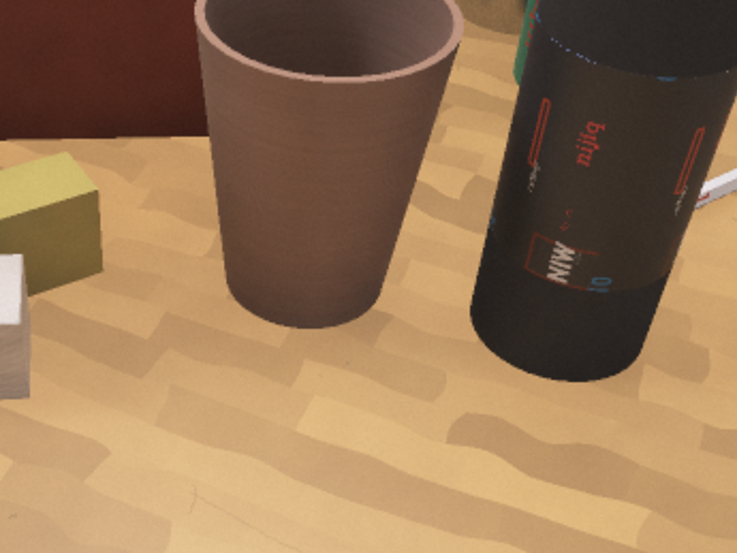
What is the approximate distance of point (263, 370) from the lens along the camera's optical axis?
0.39m

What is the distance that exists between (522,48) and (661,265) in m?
0.18

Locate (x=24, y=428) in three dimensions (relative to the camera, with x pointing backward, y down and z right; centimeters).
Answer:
(-35.4, 4.8, -10.8)

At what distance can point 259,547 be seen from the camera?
330mm

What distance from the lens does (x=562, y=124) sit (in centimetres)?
34.3

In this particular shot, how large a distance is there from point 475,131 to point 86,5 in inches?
6.83

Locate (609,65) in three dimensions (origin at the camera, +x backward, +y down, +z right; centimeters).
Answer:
(-32.6, -5.6, 6.4)

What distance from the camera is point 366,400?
1.249 feet

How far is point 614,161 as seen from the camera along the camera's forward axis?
0.34m

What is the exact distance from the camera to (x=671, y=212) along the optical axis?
359 mm

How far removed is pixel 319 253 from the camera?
0.38 m

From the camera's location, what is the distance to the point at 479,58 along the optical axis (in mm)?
560
